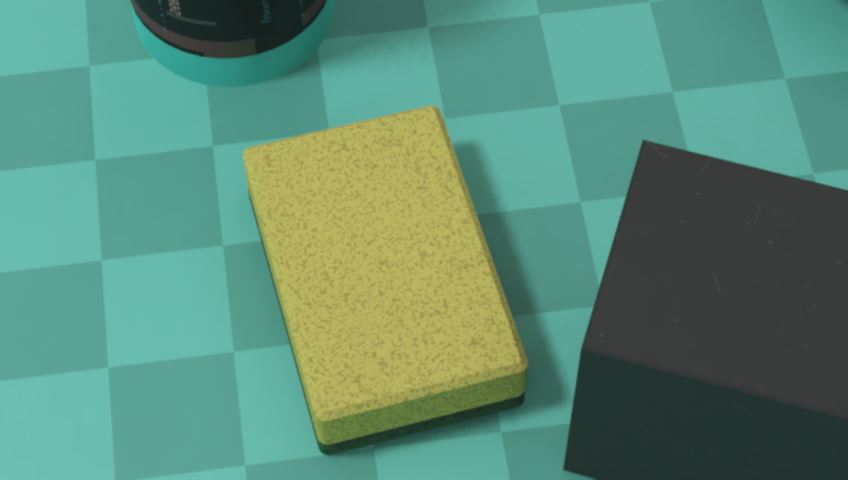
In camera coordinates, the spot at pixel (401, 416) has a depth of 51.8 centimeters.
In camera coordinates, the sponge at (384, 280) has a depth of 52.8 centimeters.
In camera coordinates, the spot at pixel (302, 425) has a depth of 53.3 centimeters.
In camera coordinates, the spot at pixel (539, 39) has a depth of 60.3 centimeters.
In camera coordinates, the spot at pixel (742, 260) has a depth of 47.5 centimeters.
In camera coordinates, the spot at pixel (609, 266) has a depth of 47.4 centimeters.
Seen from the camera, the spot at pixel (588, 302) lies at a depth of 55.3 centimeters.
